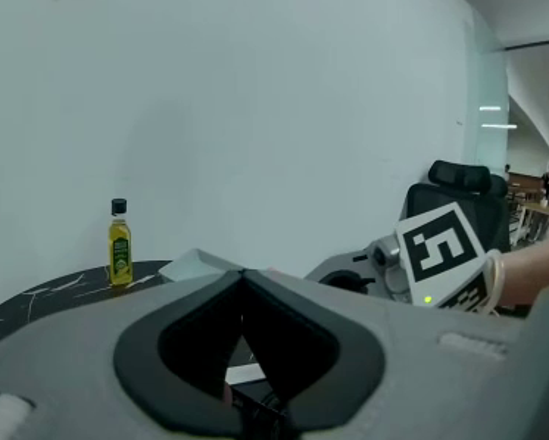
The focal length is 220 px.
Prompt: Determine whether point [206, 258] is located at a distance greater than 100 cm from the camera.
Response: no

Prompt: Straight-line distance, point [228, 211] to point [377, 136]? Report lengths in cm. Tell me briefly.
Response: roughly 79.1 cm

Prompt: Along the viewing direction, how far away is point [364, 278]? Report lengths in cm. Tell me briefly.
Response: Roughly 22.4 cm.

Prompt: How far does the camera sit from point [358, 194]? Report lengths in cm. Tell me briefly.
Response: Depth: 107.2 cm.

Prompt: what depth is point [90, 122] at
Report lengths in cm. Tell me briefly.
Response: Somewhere near 56.5 cm.

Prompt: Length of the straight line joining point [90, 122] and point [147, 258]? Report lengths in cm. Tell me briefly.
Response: 56.3 cm

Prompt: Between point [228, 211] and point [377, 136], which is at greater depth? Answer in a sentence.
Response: My answer is point [377, 136].

